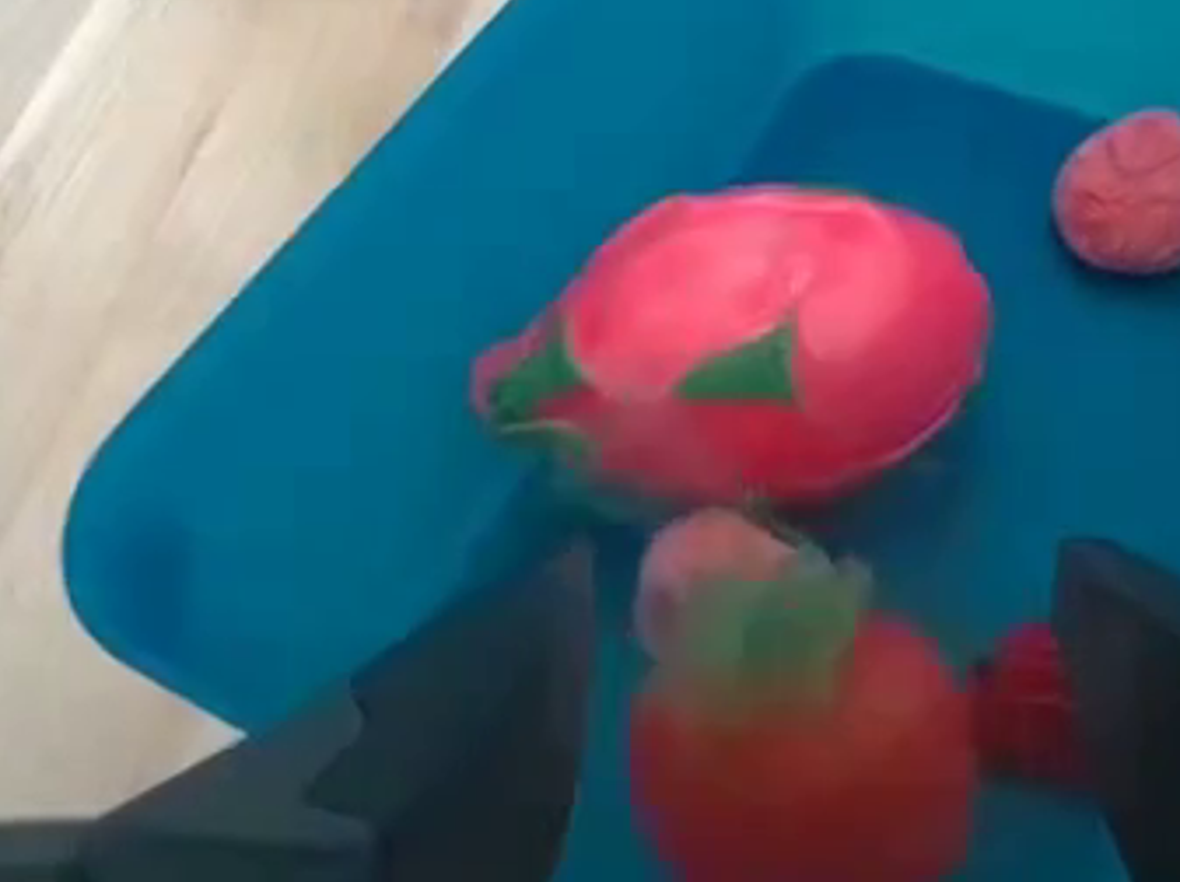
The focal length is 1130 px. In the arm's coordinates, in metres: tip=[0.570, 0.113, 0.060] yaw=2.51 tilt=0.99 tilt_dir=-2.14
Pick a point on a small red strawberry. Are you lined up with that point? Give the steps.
Small red strawberry: at (1017, 691)
Where the gripper would land, going straight down: (843, 643)
Offset right in the picture ≈ 0.024 m
Offset up in the picture ≈ 0.006 m, after correcting for the viewing angle (in raw pixels, the point is below the landing spot)
Picture right, in the arm's axes = (cos(yaw), sin(yaw)) = (cos(2.51), sin(2.51)) = (-0.807, 0.590)
Picture up, in the arm's axes = (-sin(yaw), cos(yaw)) = (-0.590, -0.807)
Move = offset right × picture right + offset up × picture up = 0.024 × (-0.807, 0.590) + 0.006 × (-0.590, -0.807) = (-0.023, 0.009) m
Goal = tip + move = (0.570, 0.113) + (-0.023, 0.009) = (0.547, 0.122) m
Length of the move = √((-0.023)² + 0.009²) = 0.025 m
Lined up (within 0.02 m)? 0.025 ≥ 0.02, so no
